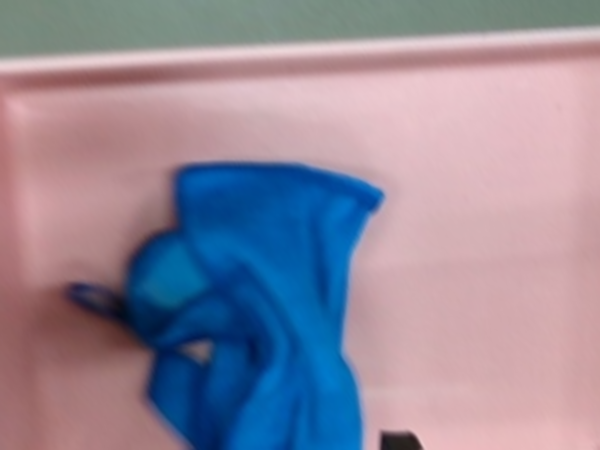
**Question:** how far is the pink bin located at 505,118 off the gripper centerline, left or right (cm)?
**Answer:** right 15.2

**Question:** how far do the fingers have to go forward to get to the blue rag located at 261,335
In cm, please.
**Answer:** 15.9

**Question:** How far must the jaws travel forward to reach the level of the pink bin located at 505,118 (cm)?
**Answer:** 18.6

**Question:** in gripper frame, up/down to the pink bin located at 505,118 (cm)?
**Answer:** up 7.5

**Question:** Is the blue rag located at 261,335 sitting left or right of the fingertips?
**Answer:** right

